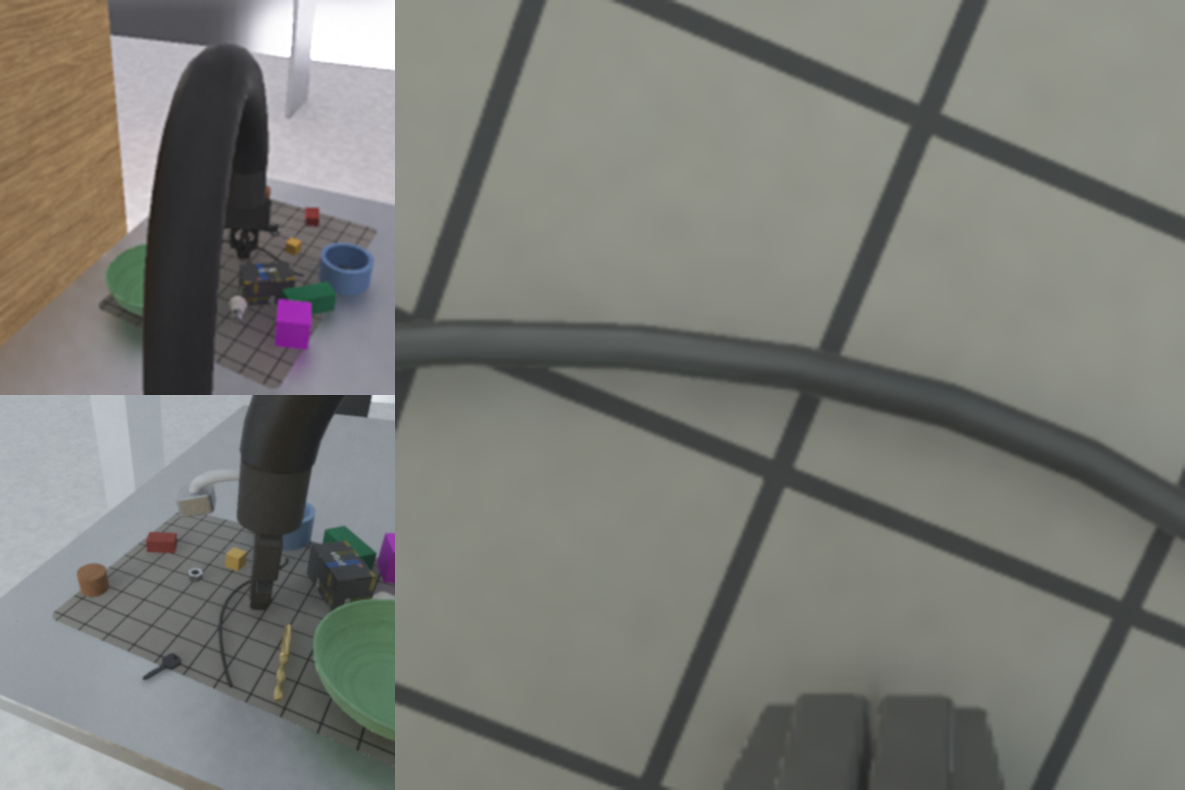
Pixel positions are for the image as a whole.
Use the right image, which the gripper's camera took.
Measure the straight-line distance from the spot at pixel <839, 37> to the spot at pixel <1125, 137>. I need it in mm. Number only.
29
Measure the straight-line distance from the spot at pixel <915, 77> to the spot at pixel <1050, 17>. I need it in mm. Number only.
14
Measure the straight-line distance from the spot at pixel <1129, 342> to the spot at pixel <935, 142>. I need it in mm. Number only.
27
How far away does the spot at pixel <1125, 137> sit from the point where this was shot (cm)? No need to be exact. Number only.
13
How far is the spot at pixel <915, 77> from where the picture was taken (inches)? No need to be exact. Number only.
5
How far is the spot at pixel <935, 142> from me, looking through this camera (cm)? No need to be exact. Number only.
13
